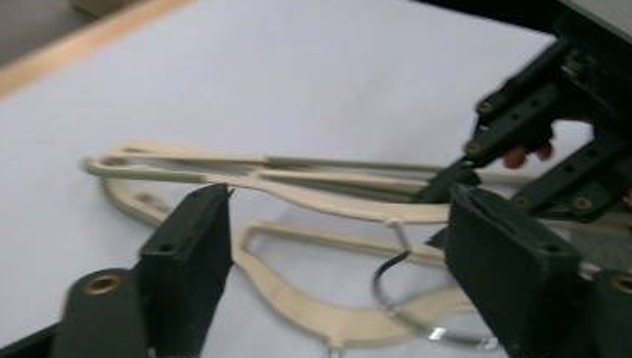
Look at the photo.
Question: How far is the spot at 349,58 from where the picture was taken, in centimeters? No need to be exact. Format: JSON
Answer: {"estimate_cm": 41}

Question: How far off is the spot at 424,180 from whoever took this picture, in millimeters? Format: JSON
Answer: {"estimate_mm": 298}

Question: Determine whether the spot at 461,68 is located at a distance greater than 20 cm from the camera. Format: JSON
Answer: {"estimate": true}

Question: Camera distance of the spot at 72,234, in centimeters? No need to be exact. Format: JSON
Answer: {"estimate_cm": 25}

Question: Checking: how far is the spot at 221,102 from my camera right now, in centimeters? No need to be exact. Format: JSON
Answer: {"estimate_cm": 36}

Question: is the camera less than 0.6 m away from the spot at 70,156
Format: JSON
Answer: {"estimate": true}

